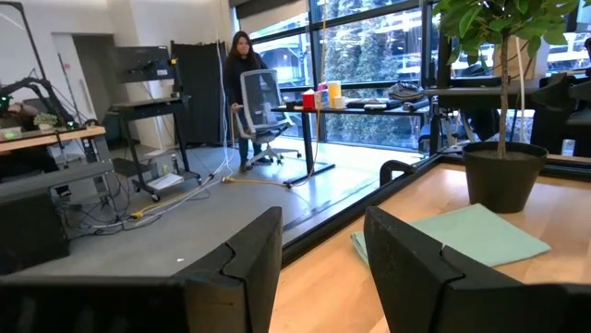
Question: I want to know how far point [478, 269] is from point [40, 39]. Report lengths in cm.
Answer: 485.1 centimeters

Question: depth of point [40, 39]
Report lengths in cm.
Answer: 348.0 centimeters

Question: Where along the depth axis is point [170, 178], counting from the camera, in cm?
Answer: 323.9 centimeters

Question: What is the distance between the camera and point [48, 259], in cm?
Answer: 223.6 centimeters

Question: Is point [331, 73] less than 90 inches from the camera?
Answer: No

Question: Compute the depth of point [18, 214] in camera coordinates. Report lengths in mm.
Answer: 2103 millimeters

